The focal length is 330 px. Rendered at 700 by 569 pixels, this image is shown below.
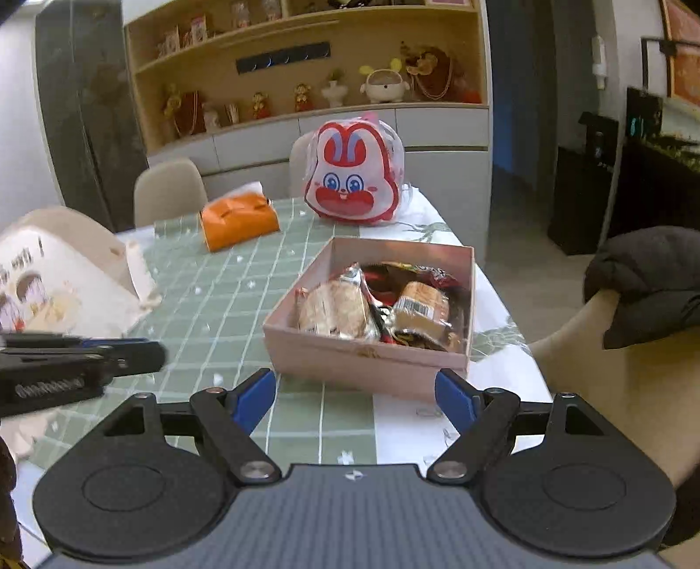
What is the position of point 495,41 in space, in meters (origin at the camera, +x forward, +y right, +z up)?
(2.169, 1.313, 2.249)

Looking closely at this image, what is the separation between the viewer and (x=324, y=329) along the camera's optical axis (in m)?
0.327

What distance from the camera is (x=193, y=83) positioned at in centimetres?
139.3

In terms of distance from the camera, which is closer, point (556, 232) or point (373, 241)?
point (373, 241)

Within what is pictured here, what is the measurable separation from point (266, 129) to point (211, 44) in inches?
23.17

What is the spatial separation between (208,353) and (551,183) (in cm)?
300.2

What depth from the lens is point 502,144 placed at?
9.700ft

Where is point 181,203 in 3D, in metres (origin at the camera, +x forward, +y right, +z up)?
(1.340, -0.779, 0.379)

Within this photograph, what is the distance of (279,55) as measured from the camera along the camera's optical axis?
1.337 meters

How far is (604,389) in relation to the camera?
0.477 metres

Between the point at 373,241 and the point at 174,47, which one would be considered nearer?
the point at 373,241

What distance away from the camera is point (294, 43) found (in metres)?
1.301

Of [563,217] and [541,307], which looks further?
[563,217]

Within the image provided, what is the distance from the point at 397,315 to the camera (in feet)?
1.005

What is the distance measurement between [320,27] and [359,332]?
1632mm

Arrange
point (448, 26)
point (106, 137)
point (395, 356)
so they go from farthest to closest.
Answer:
point (106, 137) > point (448, 26) > point (395, 356)

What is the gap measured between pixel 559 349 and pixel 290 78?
1.622 metres

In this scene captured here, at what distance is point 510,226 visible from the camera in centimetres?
230.2

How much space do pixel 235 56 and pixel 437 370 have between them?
70.35 inches

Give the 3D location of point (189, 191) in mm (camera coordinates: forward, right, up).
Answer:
(1336, -736, 435)

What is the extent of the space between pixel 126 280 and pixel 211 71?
1429 mm

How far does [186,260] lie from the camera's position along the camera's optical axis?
0.616m

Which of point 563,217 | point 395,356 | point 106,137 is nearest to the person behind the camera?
point 395,356
